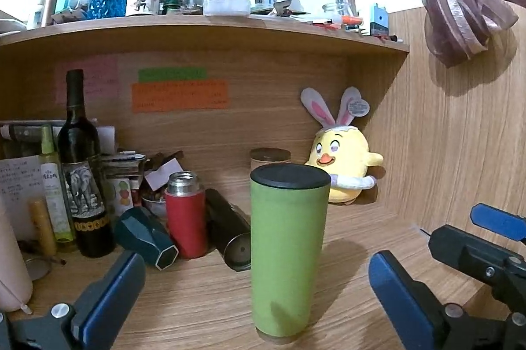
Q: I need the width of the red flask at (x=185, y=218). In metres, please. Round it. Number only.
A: 0.06
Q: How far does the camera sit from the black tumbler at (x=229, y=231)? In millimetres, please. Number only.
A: 376
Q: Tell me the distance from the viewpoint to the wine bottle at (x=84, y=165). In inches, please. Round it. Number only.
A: 13
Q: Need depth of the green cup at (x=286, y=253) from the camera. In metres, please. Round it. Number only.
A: 0.21
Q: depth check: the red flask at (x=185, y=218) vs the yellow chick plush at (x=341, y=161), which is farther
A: yellow chick plush
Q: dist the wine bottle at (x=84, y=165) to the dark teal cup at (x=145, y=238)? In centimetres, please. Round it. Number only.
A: 14
